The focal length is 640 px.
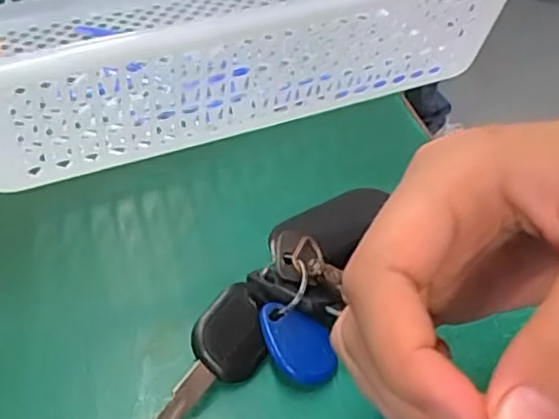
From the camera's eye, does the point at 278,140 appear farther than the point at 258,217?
Yes

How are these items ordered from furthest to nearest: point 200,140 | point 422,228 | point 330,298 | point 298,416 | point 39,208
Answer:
point 200,140
point 39,208
point 330,298
point 298,416
point 422,228

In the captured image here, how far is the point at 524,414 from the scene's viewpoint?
13.3 centimetres

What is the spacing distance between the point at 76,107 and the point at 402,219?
17.7 cm

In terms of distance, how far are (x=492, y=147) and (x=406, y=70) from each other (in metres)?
0.214

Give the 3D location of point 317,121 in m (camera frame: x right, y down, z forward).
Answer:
(0.021, -0.050, 0.362)

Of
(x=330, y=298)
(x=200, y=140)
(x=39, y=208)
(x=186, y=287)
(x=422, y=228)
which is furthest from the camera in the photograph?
(x=200, y=140)

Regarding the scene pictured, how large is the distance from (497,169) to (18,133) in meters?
0.209

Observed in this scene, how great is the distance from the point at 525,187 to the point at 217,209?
177 mm

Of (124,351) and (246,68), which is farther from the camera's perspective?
(246,68)

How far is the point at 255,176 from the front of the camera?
32.6cm

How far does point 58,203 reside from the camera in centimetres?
30.6

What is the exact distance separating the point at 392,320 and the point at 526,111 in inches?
81.23

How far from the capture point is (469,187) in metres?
0.154

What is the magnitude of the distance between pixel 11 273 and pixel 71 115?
2.94 inches

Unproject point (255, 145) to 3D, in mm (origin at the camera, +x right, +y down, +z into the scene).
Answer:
(-14, -35, 345)

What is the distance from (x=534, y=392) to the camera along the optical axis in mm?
133

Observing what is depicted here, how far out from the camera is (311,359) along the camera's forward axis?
0.230 metres

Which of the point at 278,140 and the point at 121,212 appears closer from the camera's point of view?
the point at 121,212

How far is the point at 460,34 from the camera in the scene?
0.361 m

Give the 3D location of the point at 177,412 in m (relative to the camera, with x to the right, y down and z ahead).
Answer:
(-0.035, 0.069, 0.217)

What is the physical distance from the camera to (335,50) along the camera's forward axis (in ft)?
1.052

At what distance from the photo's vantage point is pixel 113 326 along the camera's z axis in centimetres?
25.3
